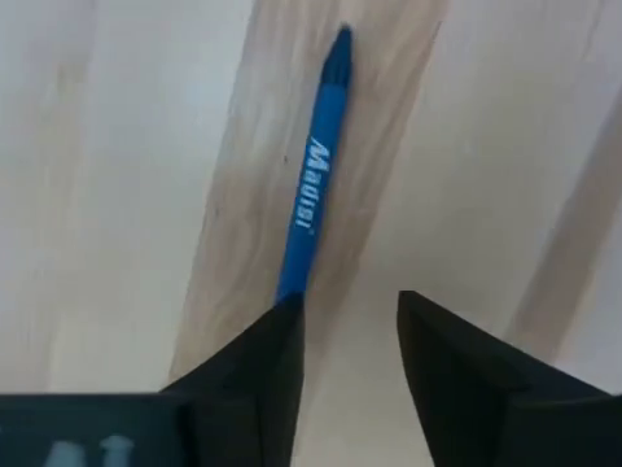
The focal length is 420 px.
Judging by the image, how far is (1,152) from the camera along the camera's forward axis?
13.1 cm

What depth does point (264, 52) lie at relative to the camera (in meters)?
0.110

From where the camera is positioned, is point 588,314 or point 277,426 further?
point 588,314

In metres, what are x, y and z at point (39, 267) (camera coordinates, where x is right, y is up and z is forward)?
(-0.090, -0.011, 0.138)

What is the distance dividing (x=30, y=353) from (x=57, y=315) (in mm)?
20

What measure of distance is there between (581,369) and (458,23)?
9.7 cm

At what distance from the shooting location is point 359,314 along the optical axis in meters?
0.122

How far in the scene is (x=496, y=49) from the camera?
0.331 ft

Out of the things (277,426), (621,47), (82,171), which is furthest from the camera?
(82,171)

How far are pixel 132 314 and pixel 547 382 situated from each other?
0.390ft

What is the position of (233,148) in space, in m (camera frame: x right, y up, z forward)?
(-0.022, 0.024, 0.117)

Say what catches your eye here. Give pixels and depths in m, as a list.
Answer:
- blue pen (312,195): 0.110 m

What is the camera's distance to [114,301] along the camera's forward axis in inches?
5.33

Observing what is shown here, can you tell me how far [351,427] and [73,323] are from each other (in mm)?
98

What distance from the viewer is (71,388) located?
14.6 centimetres

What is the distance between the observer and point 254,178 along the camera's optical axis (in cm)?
11.8

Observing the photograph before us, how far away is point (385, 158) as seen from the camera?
11.1 cm
